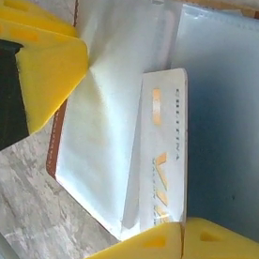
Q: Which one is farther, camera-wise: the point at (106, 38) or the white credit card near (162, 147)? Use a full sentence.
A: Seen from the camera, of the point at (106, 38) and the white credit card near (162, 147) the further one is the point at (106, 38).
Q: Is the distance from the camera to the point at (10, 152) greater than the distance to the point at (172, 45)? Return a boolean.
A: True
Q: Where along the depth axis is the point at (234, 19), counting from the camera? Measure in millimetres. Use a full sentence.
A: The point at (234, 19) is at a depth of 94mm.
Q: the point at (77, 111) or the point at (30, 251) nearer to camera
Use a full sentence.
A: In this photo, of the point at (77, 111) and the point at (30, 251), the one closer to the camera is the point at (77, 111).
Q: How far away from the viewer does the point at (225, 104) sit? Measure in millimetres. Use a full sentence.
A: The camera depth at the point at (225, 104) is 99mm.
